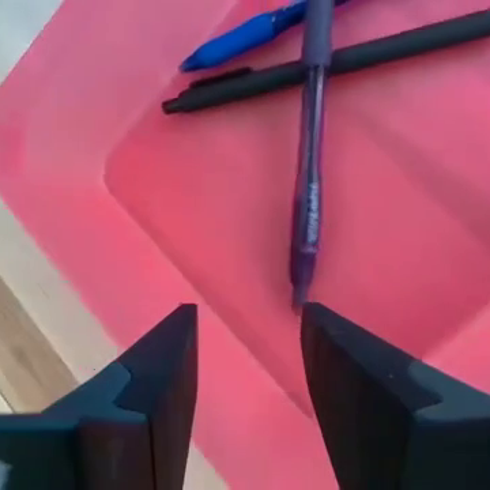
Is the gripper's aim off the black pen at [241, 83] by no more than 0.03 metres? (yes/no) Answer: No.
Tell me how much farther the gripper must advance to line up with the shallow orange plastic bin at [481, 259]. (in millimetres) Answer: The approach-axis offset between the TCP and the shallow orange plastic bin at [481, 259] is 57 millimetres.
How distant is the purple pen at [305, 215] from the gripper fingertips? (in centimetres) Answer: From the fingertips, the distance to the purple pen at [305, 215] comes to 7.8 centimetres.
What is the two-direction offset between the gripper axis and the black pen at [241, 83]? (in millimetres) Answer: In gripper coordinates, pointing the fingers straight at the black pen at [241, 83] calls for a shift of 2 millimetres to the right and 54 millimetres up.
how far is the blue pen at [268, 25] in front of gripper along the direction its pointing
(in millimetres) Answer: Projected onto the approach axis, the distance from the fingertips to the blue pen at [268, 25] comes to 109 millimetres.
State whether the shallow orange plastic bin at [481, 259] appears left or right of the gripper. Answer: The lateral correction needed for the shallow orange plastic bin at [481, 259] is to the right.
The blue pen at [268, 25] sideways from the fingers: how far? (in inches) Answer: Lining my fingers up with the blue pen at [268, 25] takes a sideways move of 0.5 inches to the right.
